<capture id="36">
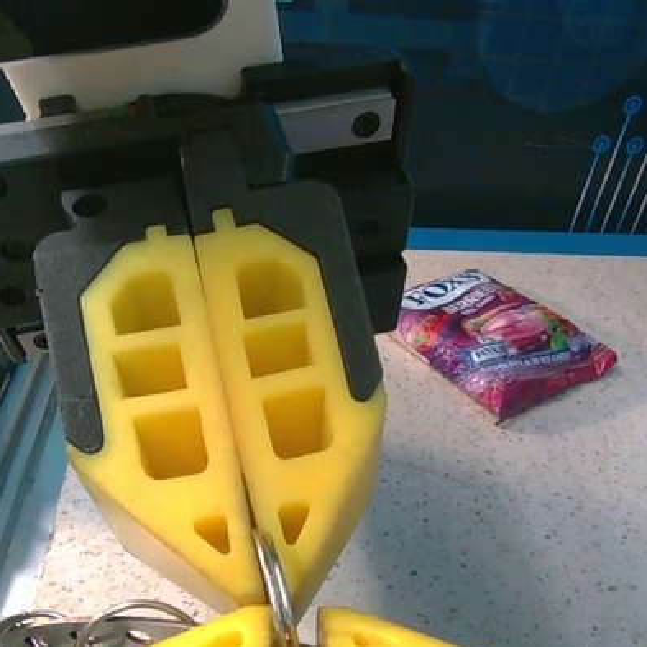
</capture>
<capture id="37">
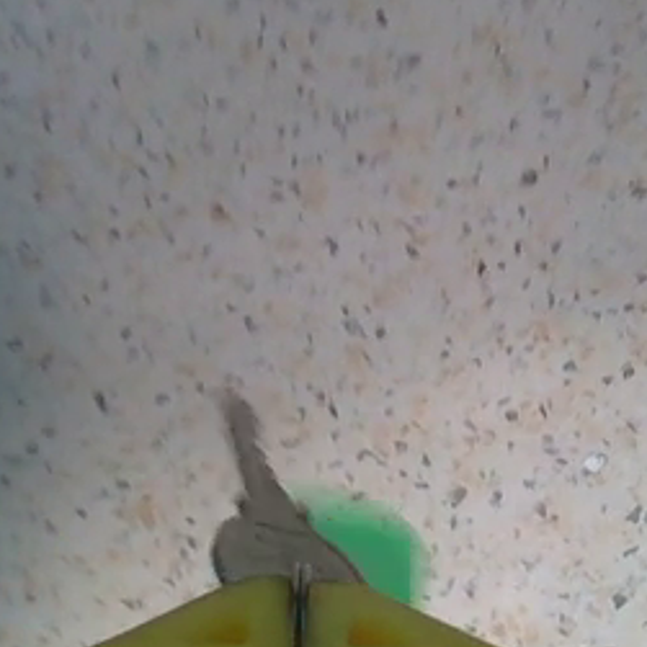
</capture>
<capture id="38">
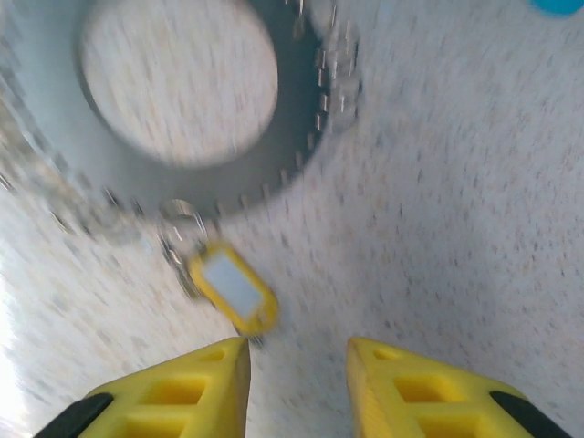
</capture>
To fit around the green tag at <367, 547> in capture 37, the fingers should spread 0.5 inches.
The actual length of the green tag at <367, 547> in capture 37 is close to 1.0 inches.
